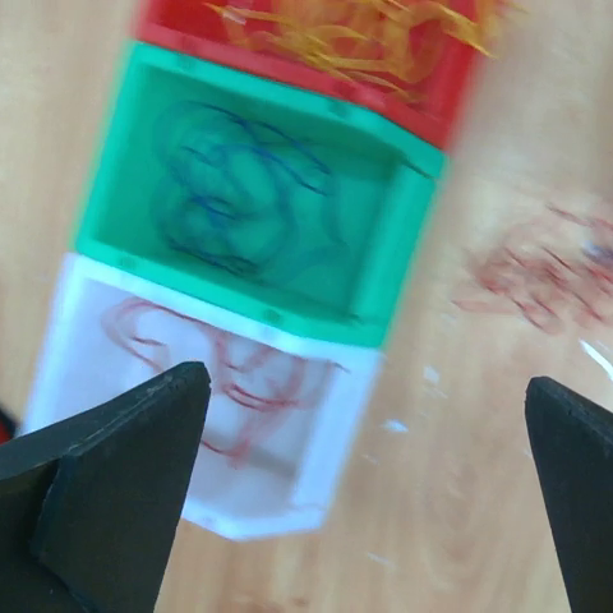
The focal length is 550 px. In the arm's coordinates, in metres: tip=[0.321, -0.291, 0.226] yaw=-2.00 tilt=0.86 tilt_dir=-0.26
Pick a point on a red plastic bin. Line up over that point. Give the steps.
Red plastic bin: pixel (183, 28)
Spot straight below the gripper: (431, 331)
Error right in the image ≈ -0.138 m
Error up in the image ≈ 0.172 m
Image right, in the arm's axes = (cos(yaw), sin(yaw)) = (cos(-2.00), sin(-2.00)) = (-0.416, -0.909)
Image up, in the arm's axes = (-sin(yaw), cos(yaw)) = (0.909, -0.416)
Move = error right × image right + error up × image up = -0.138 × (-0.416, -0.909) + 0.172 × (0.909, -0.416) = (0.214, 0.054) m
New position = tip + move = (0.321, -0.291) + (0.214, 0.054) = (0.535, -0.237) m
Distance to move = √(0.214² + 0.054²) = 0.221 m
Lined up already (within 0.02 m)? 0.221 ≥ 0.02, so no
